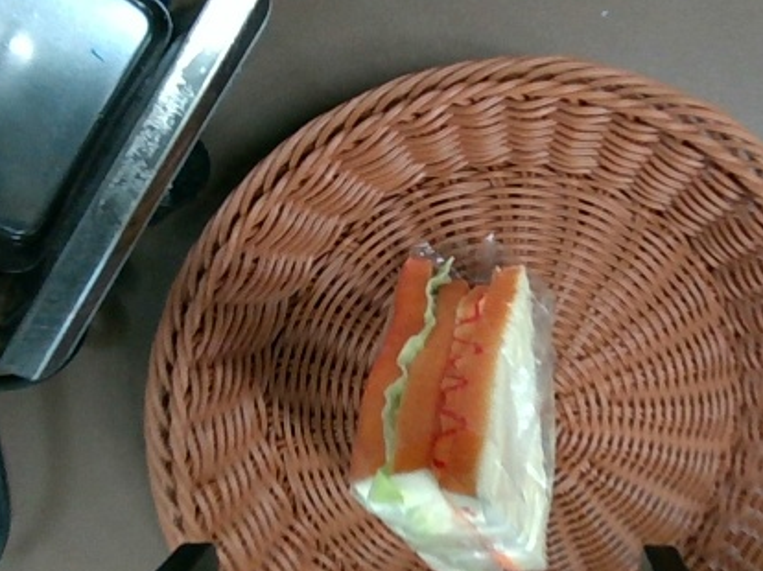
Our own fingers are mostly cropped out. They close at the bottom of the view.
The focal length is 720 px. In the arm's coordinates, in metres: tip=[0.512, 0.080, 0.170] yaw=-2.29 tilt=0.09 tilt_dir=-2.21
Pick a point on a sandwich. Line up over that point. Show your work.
Sandwich: pixel (452, 452)
Where the gripper would land: (431, 489)
Gap right in the image ≈ 0.007 m
Gap up in the image ≈ 0.009 m
Image right, in the arm's axes = (cos(yaw), sin(yaw)) = (cos(-2.29), sin(-2.29)) = (-0.659, -0.752)
Image up, in the arm's axes = (-sin(yaw), cos(yaw)) = (0.752, -0.659)
Move = gap right × image right + gap up × image up = 0.007 × (-0.659, -0.752) + 0.009 × (0.752, -0.659) = (0.002, -0.011) m
Goal = tip + move = (0.512, 0.080) + (0.002, -0.011) = (0.514, 0.069) m
Length of the move = √(0.002² + (-0.011)²) = 0.011 m
Already lined up (within 0.02 m)? 0.011 < 0.02, so yes
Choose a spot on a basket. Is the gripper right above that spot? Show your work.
Basket: pixel (717, 387)
Where the gripper would land: (431, 489)
Gap right in the image ≈ 0.134 m
Gap up in the image ≈ -0.003 m
Image right, in the arm's axes = (cos(yaw), sin(yaw)) = (cos(-2.29), sin(-2.29)) = (-0.659, -0.752)
Image up, in the arm's axes = (-sin(yaw), cos(yaw)) = (0.752, -0.659)
Move = gap right × image right + gap up × image up = 0.134 × (-0.659, -0.752) + (-0.003) × (0.752, -0.659) = (-0.091, -0.099) m
Goal = tip + move = (0.512, 0.080) + (-0.091, -0.099) = (0.421, -0.019) m
Length of the move = √((-0.091)² + (-0.099)²) = 0.134 m
Lined up (within 0.02 m)? 0.134 ≥ 0.02, so no
